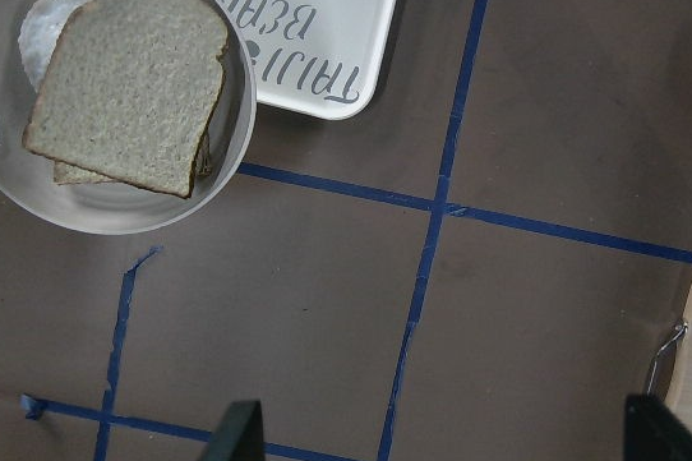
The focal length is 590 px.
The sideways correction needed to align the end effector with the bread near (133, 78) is 0.18 m to the left.
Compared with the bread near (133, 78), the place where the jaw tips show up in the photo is lower.
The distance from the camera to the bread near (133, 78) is 0.38 m.
